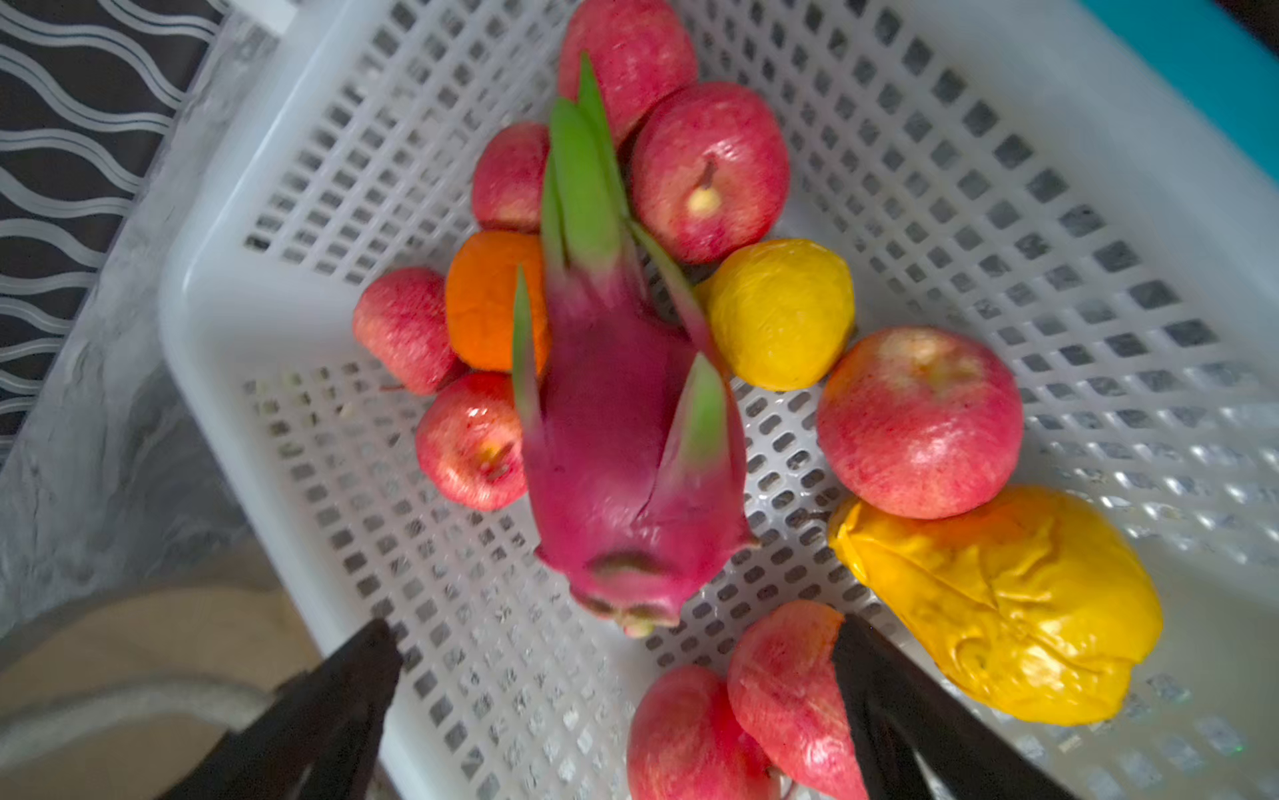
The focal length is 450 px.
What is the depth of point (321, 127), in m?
0.17
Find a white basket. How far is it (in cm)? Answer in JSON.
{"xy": [1038, 207], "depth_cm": 10.7}
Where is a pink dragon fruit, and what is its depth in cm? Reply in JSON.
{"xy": [617, 444], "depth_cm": 13.6}
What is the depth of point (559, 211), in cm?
16.2
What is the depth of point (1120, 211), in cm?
9.3
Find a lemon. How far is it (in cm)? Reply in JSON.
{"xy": [781, 312], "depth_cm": 15.0}
